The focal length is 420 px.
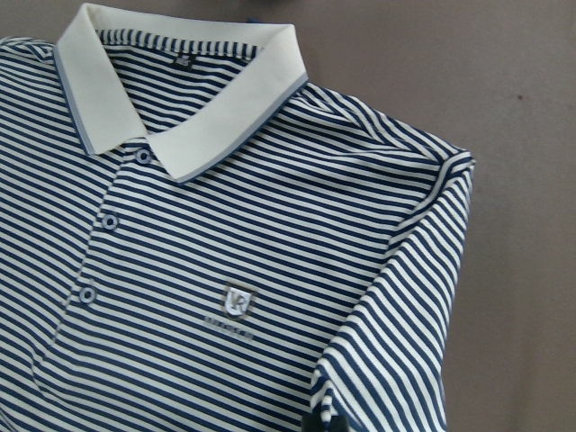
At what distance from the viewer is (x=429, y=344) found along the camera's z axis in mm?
195

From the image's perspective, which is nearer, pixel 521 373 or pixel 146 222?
pixel 521 373

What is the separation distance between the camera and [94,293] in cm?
27.1

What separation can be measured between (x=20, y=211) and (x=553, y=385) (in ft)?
1.17

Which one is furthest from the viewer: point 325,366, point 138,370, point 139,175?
point 139,175

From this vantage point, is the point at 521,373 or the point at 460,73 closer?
the point at 521,373

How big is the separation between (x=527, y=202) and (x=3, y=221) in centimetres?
35.1

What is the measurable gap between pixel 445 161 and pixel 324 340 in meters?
0.13

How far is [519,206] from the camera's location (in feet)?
0.83

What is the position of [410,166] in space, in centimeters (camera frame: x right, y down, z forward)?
(7.5, -2.9, 25.6)

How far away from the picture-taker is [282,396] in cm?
24.3

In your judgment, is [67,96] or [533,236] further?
[67,96]

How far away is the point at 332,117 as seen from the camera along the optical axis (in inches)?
10.63

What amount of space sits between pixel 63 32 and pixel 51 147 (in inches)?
3.84

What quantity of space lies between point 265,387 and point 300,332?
3.8 cm

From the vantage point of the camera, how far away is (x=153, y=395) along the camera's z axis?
0.827 ft

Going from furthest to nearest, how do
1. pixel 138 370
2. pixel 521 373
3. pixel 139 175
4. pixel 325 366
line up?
pixel 139 175 → pixel 138 370 → pixel 521 373 → pixel 325 366

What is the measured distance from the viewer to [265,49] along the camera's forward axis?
11.14 inches

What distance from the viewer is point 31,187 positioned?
0.975ft

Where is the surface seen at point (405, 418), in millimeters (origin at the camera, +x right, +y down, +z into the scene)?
(50, 88, 179)

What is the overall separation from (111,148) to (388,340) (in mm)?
222

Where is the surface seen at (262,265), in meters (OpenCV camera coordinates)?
(-0.017, 0.032, 0.263)

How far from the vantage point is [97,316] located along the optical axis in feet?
0.88
